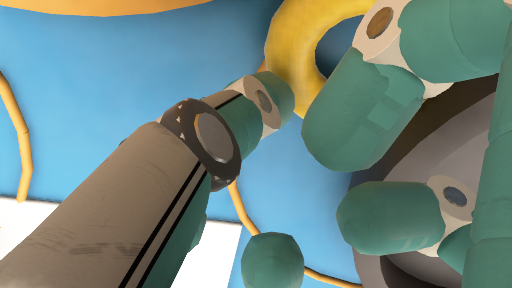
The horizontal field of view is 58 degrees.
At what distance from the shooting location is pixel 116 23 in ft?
0.484

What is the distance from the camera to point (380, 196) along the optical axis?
11.2 cm

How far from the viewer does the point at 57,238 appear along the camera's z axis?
5.3 cm

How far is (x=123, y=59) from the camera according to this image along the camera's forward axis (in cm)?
15.7

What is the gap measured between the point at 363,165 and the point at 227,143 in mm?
28

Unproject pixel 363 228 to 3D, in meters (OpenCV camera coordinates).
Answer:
(0.026, 0.020, 0.110)

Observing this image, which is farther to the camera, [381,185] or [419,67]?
[381,185]

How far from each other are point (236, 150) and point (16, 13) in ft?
0.328

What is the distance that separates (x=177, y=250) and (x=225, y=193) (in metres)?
0.138

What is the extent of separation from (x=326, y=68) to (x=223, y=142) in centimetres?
8.2

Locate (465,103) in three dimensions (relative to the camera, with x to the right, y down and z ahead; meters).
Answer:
(0.063, -0.012, 0.139)

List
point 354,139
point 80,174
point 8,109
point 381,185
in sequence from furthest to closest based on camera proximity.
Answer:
point 80,174
point 8,109
point 381,185
point 354,139

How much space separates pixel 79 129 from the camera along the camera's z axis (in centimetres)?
17.8

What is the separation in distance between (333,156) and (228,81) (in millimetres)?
79

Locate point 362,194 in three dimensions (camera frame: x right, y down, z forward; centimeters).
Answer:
(2.6, 1.2, 11.3)

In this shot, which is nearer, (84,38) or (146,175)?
(146,175)

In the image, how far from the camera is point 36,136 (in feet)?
0.591

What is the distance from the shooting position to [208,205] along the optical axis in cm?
20.7

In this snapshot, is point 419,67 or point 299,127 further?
point 299,127

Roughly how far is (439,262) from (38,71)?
0.196 m

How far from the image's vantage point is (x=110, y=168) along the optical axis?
0.068 metres

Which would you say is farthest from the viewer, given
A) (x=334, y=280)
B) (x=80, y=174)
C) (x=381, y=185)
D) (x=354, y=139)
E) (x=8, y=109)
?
(x=334, y=280)

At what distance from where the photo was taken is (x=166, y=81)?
16.2 cm
